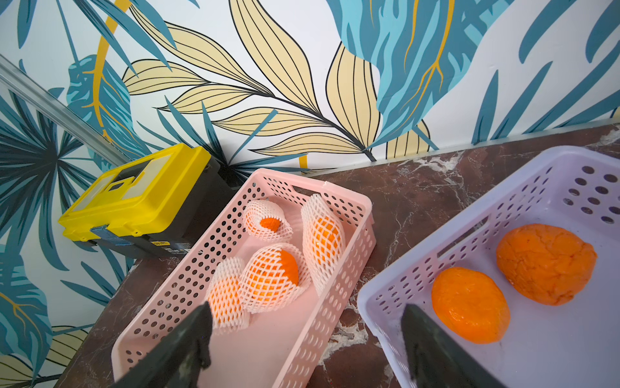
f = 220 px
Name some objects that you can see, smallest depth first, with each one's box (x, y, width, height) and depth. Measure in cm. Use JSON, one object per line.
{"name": "orange fruit", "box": [496, 224, 101, 82], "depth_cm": 18.5}
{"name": "orange fruit", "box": [431, 267, 79, 77], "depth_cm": 20.3}
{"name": "foam net wrapped fruit", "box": [301, 194, 44, 101], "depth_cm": 28.5}
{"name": "orange fruit", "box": [312, 217, 30, 47], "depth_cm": 29.0}
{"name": "pink plastic basket", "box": [112, 169, 264, 219], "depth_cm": 29.0}
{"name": "foam net wrapped fruit", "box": [240, 243, 71, 70], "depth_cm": 29.0}
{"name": "orange fruit", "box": [248, 250, 51, 51], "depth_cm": 29.0}
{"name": "foam net wrapped fruit", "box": [207, 257, 44, 77], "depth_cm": 30.9}
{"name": "orange fruit", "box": [207, 276, 35, 51], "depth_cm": 31.9}
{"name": "yellow black toolbox", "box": [59, 144, 175, 114], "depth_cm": 35.1}
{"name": "foam net wrapped fruit", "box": [243, 200, 50, 42], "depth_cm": 36.2}
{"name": "orange fruit", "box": [260, 218, 21, 15], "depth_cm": 37.1}

